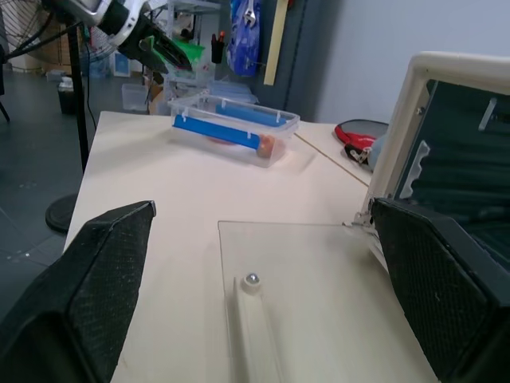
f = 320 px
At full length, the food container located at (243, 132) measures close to 18.6 centimetres.
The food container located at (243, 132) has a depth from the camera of 45.5 centimetres.
